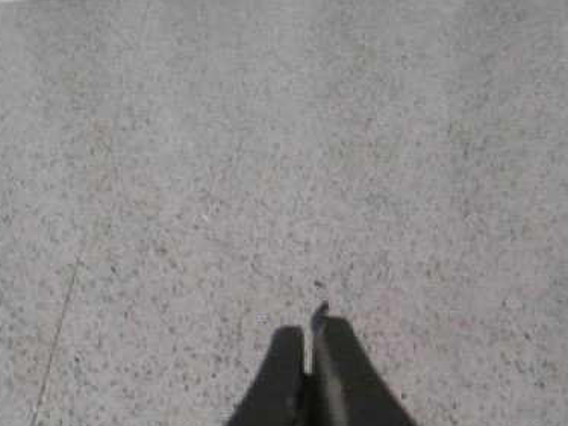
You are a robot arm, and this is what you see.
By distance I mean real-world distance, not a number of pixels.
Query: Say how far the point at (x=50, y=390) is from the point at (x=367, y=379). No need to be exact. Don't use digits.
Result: twenty-seven centimetres
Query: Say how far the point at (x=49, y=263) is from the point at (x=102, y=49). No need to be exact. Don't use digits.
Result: twenty-four centimetres
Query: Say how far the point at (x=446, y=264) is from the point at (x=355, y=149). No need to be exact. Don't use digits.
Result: eleven centimetres
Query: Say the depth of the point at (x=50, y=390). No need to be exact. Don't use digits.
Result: thirty-three centimetres
